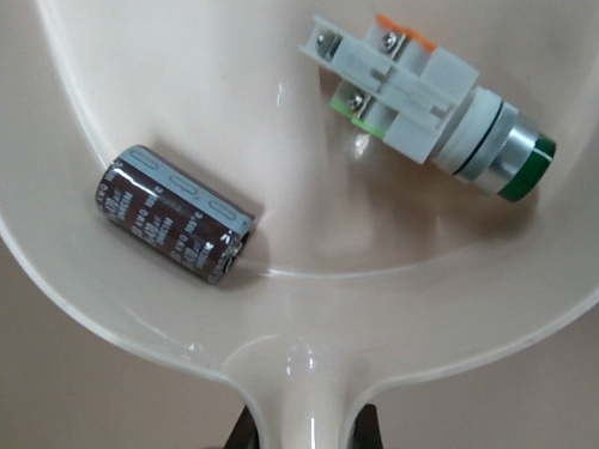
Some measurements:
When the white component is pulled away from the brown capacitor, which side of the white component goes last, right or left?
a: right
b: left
b
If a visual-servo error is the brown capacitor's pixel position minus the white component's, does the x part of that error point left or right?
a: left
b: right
a
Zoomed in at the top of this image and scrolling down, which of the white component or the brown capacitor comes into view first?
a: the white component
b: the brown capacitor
a
